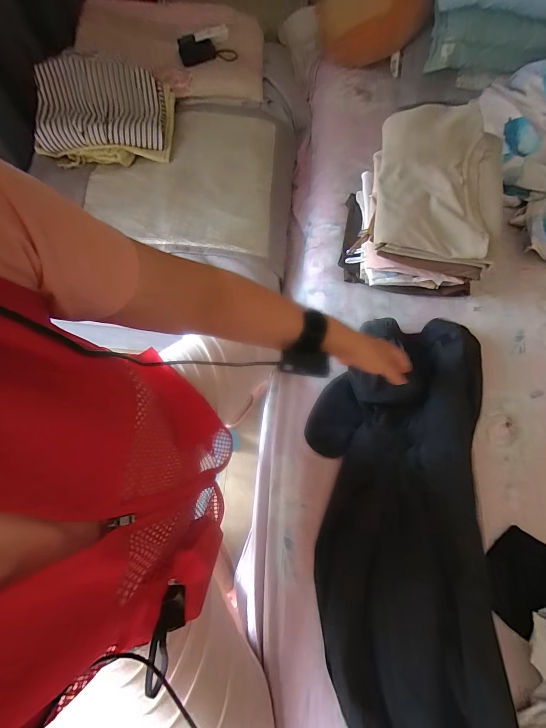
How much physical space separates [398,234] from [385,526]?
55.0 cm

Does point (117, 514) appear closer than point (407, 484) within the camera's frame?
Yes

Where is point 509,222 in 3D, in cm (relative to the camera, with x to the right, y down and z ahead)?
(59.0, -35.3, 78.2)

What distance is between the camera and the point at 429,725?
42.7 cm

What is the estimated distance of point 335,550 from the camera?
60.1 centimetres

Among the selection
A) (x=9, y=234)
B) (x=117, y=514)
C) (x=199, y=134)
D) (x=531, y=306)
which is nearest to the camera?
(x=9, y=234)

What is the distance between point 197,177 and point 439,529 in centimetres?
104.1

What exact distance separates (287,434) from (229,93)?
3.374ft

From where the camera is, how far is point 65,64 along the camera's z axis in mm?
859

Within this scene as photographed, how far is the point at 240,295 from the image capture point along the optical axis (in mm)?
398

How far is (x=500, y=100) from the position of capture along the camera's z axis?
0.768 m

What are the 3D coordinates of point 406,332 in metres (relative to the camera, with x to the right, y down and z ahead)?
(0.296, -0.069, 0.696)

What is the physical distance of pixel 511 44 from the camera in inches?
31.39

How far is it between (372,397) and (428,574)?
0.323 metres

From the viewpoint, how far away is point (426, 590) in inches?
21.33

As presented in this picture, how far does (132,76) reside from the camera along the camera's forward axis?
2.837 ft

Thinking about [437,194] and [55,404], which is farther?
[437,194]

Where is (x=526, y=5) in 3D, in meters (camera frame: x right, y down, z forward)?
(0.607, -0.857, 0.749)

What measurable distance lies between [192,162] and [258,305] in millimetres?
724

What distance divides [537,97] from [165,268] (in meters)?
1.003

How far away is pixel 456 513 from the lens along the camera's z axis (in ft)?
1.894

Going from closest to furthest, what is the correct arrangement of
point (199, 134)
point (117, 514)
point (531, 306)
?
point (117, 514) → point (531, 306) → point (199, 134)

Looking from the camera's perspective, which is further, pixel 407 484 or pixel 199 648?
pixel 407 484
